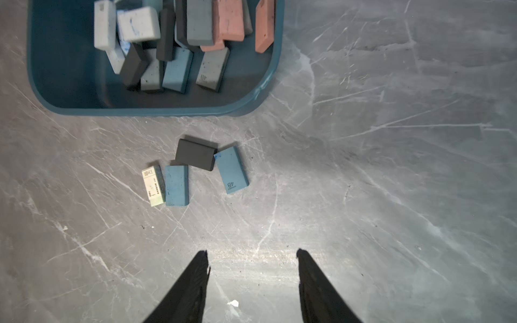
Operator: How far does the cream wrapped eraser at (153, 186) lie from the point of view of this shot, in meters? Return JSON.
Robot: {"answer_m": 0.212}
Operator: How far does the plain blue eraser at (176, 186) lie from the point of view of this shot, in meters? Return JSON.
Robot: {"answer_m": 0.208}
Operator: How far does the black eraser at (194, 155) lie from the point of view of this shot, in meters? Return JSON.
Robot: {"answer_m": 0.205}
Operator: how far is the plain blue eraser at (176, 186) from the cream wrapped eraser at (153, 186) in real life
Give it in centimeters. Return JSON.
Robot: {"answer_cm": 2.9}
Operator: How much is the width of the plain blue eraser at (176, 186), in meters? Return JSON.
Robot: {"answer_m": 0.028}
